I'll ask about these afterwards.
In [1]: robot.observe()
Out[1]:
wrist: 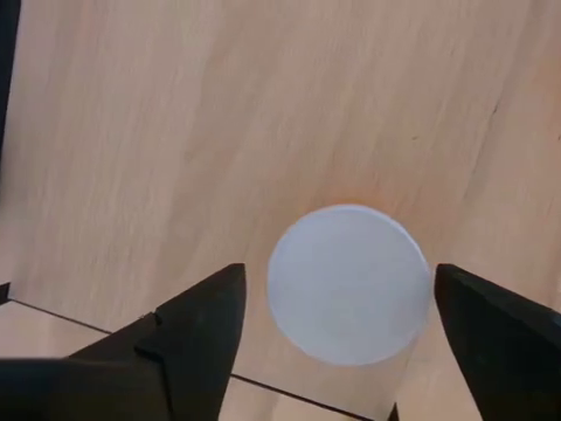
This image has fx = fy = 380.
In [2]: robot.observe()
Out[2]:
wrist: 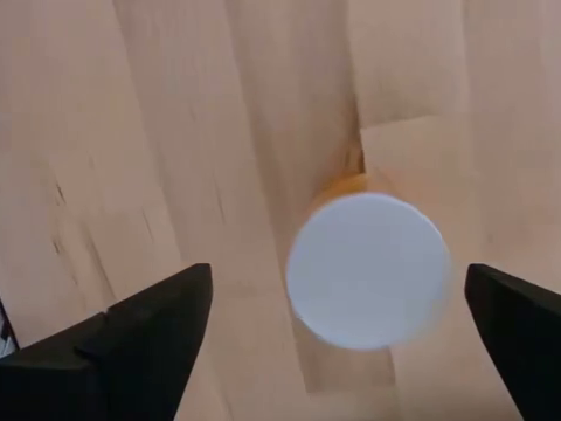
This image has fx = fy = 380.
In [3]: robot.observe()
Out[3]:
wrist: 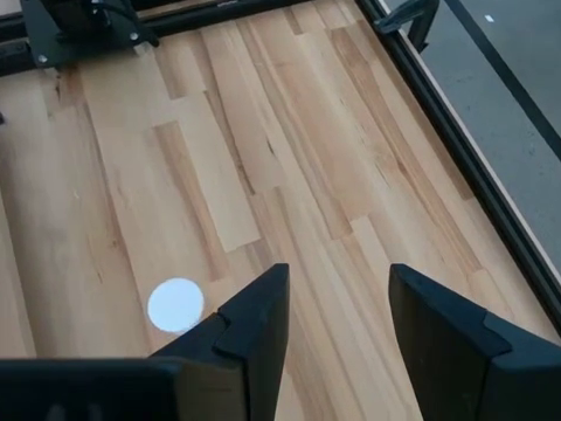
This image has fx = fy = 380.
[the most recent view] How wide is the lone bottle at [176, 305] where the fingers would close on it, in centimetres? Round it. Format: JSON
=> {"answer_cm": 4}
